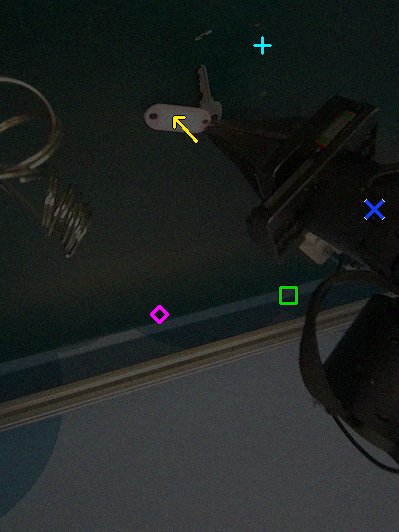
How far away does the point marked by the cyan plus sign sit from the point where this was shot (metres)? 0.244 m
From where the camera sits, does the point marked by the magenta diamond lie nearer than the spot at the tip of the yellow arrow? no
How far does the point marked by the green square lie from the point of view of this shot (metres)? 0.715 m
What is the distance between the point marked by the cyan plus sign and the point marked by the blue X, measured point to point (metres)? 0.141 m
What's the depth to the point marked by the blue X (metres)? 0.206 m
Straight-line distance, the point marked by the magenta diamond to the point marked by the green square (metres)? 0.227 m
